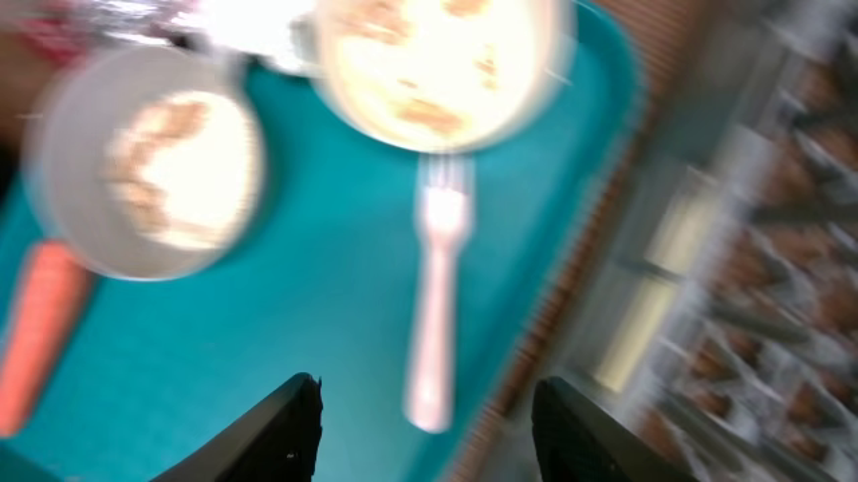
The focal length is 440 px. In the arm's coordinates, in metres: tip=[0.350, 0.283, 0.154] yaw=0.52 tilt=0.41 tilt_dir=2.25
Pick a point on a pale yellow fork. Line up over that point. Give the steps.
Pale yellow fork: at (436, 322)
Spot straight below the gripper: (444, 295)
Offset right in the image ≈ -0.005 m
Offset up in the image ≈ -0.015 m
Image right, in the arm's axes = (cos(yaw), sin(yaw)) = (cos(0.52), sin(0.52)) = (0.868, 0.497)
Image up, in the arm's axes = (-sin(yaw), cos(yaw)) = (-0.497, 0.868)
Move = offset right × image right + offset up × image up = -0.005 × (0.868, 0.497) + (-0.015) × (-0.497, 0.868) = (0.003, -0.016) m
Target = tip + move = (0.350, 0.283) + (0.003, -0.016) = (0.353, 0.267) m
Distance to move = √(0.003² + (-0.016)²) = 0.016 m
Lined up already (within 0.02 m)? 0.016 < 0.02, so yes
